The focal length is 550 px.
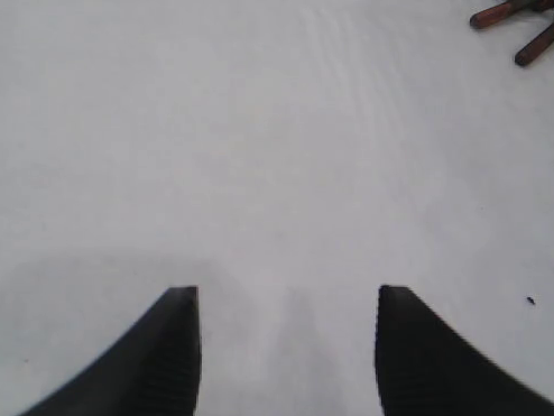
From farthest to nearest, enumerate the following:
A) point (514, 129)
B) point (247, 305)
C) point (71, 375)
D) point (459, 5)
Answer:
point (459, 5)
point (514, 129)
point (247, 305)
point (71, 375)

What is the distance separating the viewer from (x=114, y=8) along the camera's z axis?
27.2 cm

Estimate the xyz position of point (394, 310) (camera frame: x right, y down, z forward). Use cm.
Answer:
(2.2, 1.9, 10.4)

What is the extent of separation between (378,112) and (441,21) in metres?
0.102

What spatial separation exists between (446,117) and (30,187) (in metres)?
0.209

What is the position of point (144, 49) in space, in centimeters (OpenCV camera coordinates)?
(-6.4, -7.6, 26.3)

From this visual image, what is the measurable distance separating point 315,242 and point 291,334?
0.138 ft

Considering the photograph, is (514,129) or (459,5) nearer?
(514,129)

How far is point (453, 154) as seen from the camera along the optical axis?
28.5 cm

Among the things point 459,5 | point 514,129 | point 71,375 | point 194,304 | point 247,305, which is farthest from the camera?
point 459,5

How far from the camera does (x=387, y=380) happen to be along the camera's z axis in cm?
11.1

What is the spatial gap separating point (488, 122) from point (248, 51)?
0.453 ft

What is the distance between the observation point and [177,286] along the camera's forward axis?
0.209 m

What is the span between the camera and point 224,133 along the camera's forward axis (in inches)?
9.89

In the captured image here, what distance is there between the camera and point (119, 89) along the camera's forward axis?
248 mm

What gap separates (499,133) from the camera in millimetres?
303

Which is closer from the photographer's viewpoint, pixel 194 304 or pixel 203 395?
pixel 194 304

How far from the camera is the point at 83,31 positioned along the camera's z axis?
258mm

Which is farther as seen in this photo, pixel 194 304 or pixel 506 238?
pixel 506 238

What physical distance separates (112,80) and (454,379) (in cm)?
21.2

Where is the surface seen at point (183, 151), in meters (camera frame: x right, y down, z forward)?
(-0.041, -0.024, 0.240)

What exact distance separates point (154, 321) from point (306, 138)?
6.92 inches

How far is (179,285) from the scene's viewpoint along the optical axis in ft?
0.688
